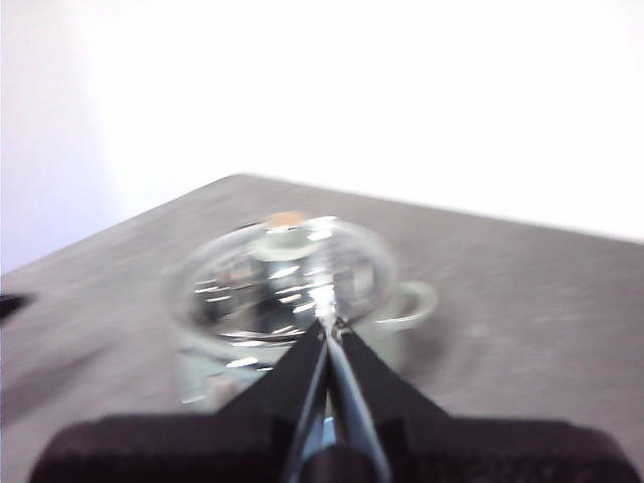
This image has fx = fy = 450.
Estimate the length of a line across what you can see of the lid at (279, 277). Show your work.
Physical size ≈ 23.0 cm
Edges: (173, 309), (384, 247)
Size in the image = √((384 - 173)² + (309 - 247)²) = 220 px
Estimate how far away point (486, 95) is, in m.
0.774
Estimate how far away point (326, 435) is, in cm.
25.3
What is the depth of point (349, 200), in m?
0.949
